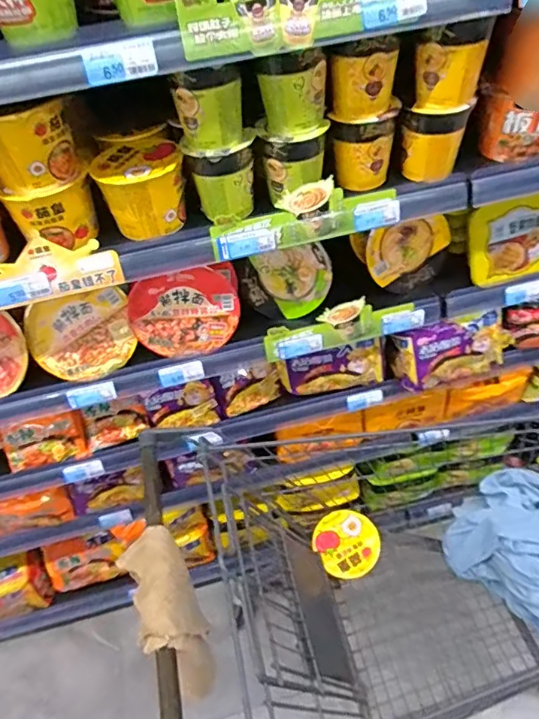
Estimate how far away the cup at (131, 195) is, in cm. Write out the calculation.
Opposite edges: (141, 139), (141, 241)
Actual span ~ 15.1 cm
Span in the image = 241 - 139 = 102 px
Focal length ~ 510 px
Depth = focal length * actual span / span in the image = 510 * 15.1 / 102 = 75.5 cm
